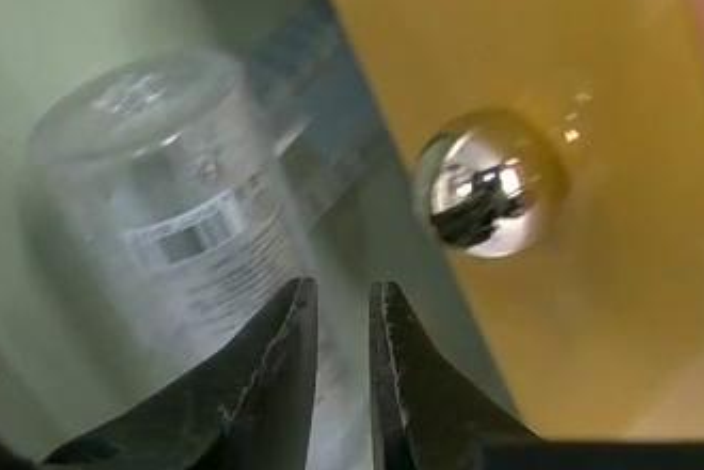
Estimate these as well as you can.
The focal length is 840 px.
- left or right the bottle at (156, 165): left
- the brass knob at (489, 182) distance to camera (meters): 0.121
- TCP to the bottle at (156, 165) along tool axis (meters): 0.013
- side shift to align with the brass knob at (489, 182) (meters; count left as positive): -0.023
